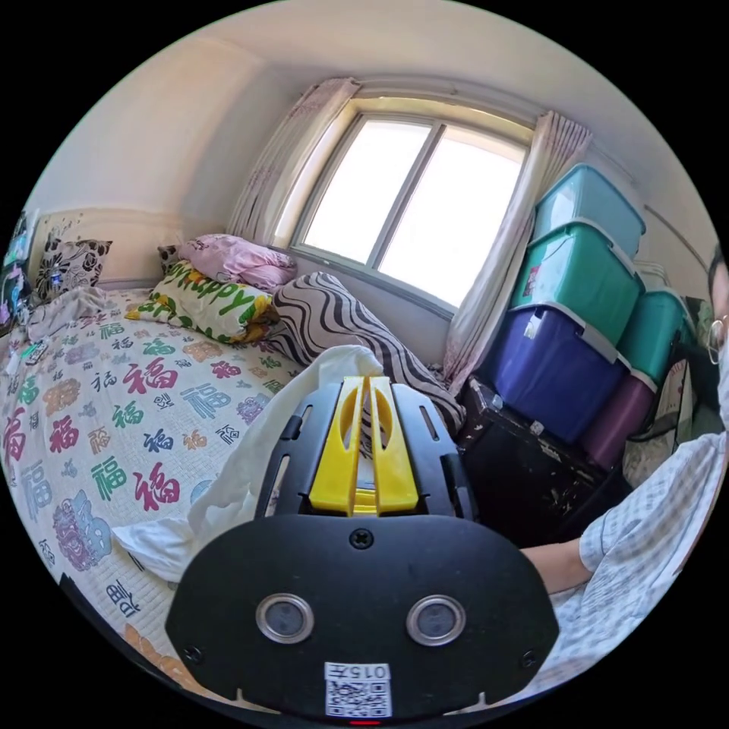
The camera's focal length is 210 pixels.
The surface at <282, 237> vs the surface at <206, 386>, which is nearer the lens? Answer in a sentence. The surface at <206, 386> is closer.
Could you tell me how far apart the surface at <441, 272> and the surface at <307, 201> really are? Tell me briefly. Approximately 154 cm.
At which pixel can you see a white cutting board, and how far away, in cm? I don't see any white cutting board in this image.
